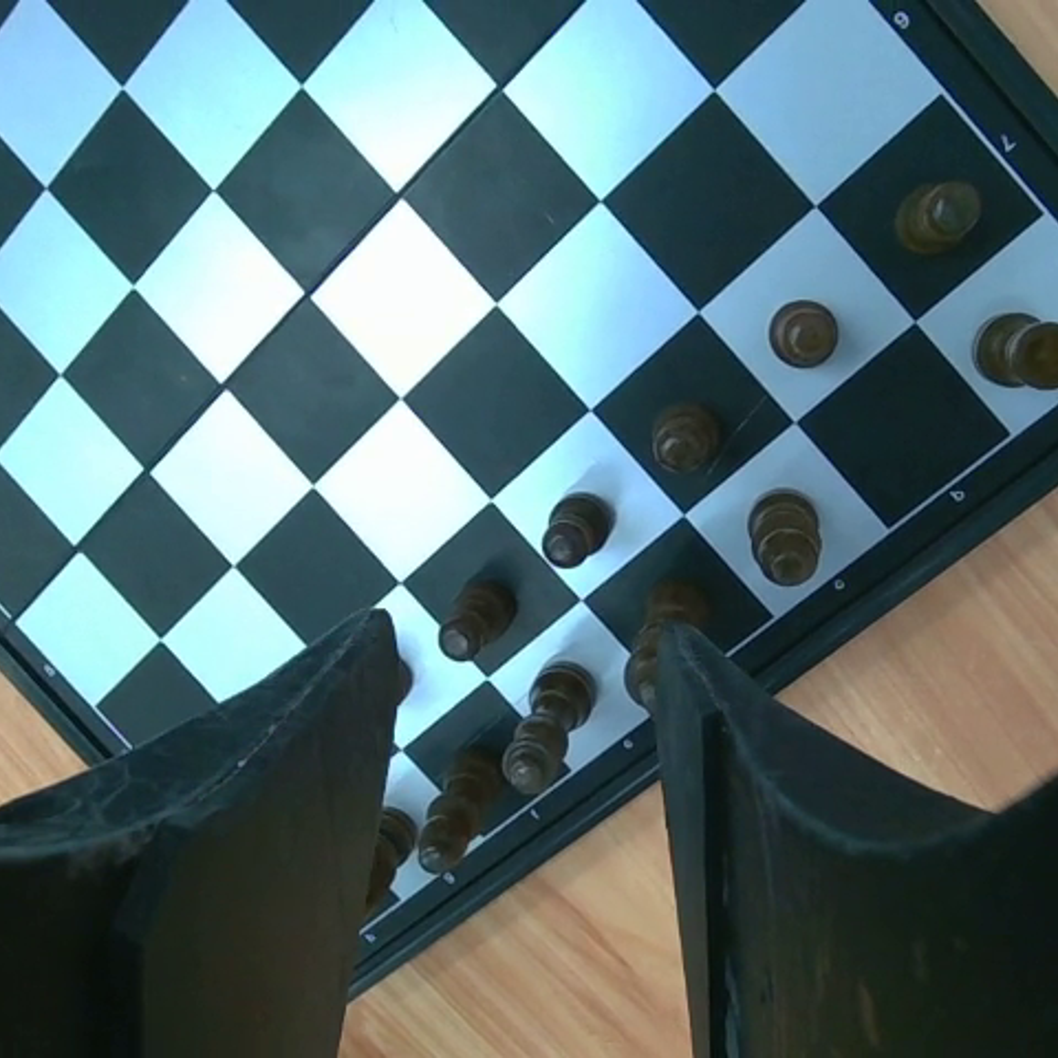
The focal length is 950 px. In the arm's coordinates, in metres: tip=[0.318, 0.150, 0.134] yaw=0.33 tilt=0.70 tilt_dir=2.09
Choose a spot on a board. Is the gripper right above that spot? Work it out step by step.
Board: pixel (344, 252)
Going straight down, the gripper lands at: (590, 535)
Gap right in the picture ≈ -0.066 m
Gap up in the picture ≈ 0.069 m
Picture right, in the arm's axes = (cos(yaw), sin(yaw)) = (cos(0.33), sin(0.33)) = (0.946, 0.324)
Picture up, in the arm's axes = (-sin(yaw), cos(yaw)) = (-0.324, 0.946)
Move = gap right · picture right + gap up · picture up = -0.066 · (0.946, 0.324) + 0.069 · (-0.324, 0.946) = (-0.085, 0.044) m
New position = tip + move = (0.318, 0.150) + (-0.085, 0.044) = (0.233, 0.194) m
Distance to move = √((-0.085)² + 0.044²) = 0.096 m
Lined up (within 0.02 m)? 0.096 ≥ 0.02, so no
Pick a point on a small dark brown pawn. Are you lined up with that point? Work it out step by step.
Small dark brown pawn: pixel (1032, 353)
Going straight down, the gripper lands at: (590, 535)
Gap right in the picture ≈ 0.091 m
Gap up in the picture ≈ 0.043 m
Picture right, in the arm's axes = (cos(yaw), sin(yaw)) = (cos(0.33), sin(0.33)) = (0.946, 0.324)
Picture up, in the arm's axes = (-sin(yaw), cos(yaw)) = (-0.324, 0.946)
Move = gap right · picture right + gap up · picture up = 0.091 · (0.946, 0.324) + 0.043 · (-0.324, 0.946) = (0.072, 0.070) m
New position = tip + move = (0.318, 0.150) + (0.072, 0.070) = (0.390, 0.220) m
Distance to move = √(0.072² + 0.070²) = 0.100 m
Lined up (within 0.02 m)? 0.100 ≥ 0.02, so no
